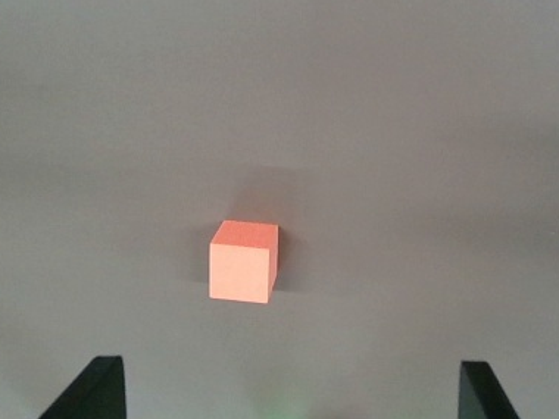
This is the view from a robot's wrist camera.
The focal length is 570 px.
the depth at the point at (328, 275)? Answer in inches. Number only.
25.1
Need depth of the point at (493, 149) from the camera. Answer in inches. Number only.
21.8
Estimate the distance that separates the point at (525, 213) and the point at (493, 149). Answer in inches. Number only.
3.2
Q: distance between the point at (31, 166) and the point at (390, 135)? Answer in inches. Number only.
15.2
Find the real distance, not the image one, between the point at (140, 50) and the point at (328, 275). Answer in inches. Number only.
12.2
